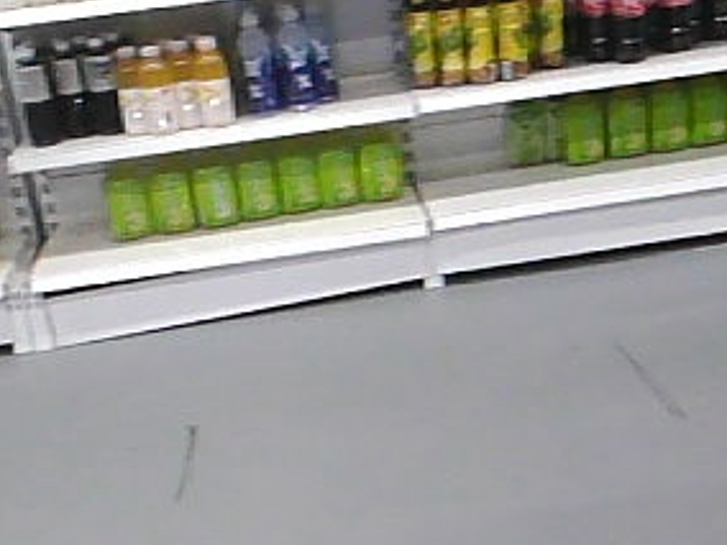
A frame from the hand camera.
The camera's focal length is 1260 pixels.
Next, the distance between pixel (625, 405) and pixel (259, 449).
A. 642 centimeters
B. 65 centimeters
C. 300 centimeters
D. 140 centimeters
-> B. 65 centimeters
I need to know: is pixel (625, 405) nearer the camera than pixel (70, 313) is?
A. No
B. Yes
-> B. Yes
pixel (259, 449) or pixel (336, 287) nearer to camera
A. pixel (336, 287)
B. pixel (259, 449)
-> B. pixel (259, 449)
